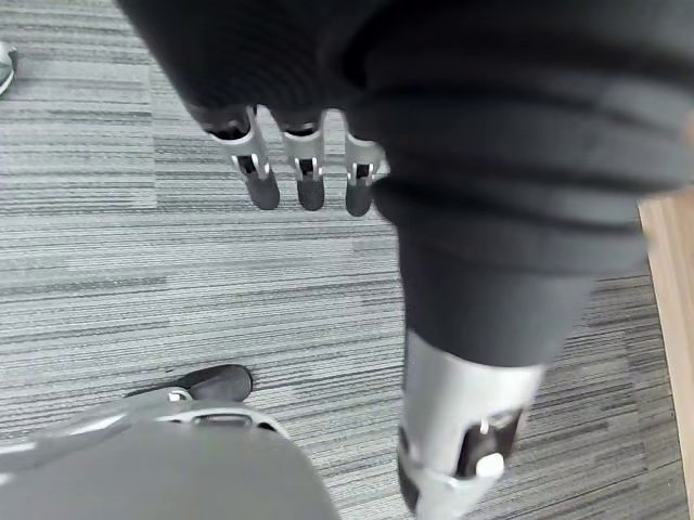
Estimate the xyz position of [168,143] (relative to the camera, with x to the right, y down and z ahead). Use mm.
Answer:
(-322, -216, 564)

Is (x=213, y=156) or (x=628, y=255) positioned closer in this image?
(x=628, y=255)

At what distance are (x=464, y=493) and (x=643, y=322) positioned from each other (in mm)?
981

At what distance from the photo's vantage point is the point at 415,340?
6.4 centimetres

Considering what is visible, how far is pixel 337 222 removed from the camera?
623 millimetres

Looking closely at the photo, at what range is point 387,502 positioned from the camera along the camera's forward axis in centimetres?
59.1

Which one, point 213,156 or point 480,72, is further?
point 213,156

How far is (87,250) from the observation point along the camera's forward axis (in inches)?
20.32

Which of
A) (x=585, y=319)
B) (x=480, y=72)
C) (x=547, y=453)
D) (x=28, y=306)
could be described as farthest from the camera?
(x=585, y=319)

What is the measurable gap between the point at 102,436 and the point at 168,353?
0.445 m

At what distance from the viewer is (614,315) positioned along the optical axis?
0.771 m

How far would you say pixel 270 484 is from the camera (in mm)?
126

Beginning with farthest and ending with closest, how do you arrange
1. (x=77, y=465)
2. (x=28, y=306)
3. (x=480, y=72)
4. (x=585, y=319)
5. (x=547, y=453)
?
(x=585, y=319) > (x=547, y=453) > (x=28, y=306) > (x=77, y=465) > (x=480, y=72)

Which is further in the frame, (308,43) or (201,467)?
(201,467)

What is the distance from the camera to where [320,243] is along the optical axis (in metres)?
0.610

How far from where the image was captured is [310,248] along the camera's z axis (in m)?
0.604

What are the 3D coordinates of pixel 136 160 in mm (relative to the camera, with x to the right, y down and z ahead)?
(-367, -181, 548)

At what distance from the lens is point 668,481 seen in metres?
0.771

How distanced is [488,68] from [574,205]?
0.022m

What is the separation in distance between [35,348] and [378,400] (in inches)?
21.57

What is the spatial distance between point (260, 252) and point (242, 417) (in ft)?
1.427

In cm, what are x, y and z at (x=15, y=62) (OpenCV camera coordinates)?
(-55.3, -33.7, 51.7)

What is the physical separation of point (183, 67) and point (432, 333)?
69mm
